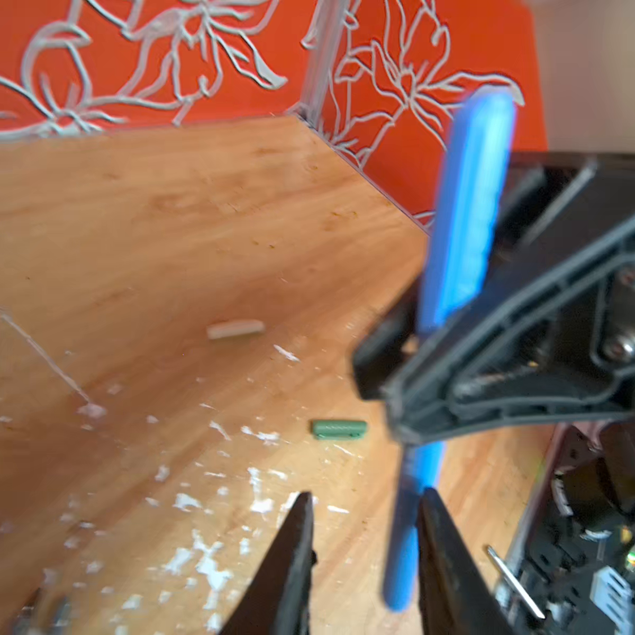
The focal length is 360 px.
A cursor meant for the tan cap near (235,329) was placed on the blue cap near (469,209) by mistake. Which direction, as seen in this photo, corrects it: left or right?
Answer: left
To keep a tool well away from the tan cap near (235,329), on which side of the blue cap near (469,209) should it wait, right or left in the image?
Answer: right
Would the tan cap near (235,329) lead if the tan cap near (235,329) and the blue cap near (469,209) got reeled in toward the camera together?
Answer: no
